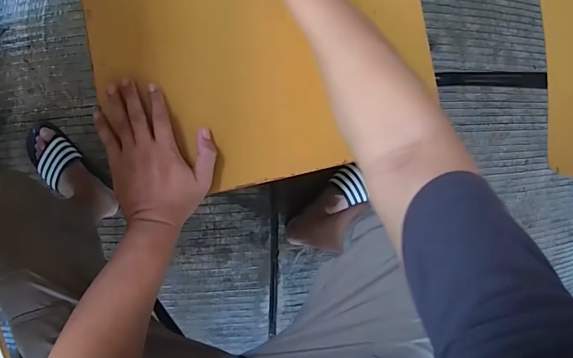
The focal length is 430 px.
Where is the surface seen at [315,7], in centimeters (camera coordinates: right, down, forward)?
(3.3, -16.4, 39.5)

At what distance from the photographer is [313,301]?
0.56 metres

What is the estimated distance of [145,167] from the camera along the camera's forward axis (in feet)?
1.50

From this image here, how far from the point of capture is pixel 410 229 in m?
0.29

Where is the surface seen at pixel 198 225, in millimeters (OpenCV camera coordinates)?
(-198, 107, 959)

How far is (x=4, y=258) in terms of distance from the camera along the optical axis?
15.69 inches

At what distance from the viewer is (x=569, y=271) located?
47.69 inches

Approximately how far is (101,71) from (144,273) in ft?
0.80

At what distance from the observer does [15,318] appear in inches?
15.68

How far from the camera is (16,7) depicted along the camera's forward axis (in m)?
0.77

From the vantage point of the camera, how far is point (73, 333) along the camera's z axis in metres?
0.31

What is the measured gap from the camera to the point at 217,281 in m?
1.01

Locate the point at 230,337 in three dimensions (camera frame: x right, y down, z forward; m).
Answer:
(-0.132, 0.403, 1.035)
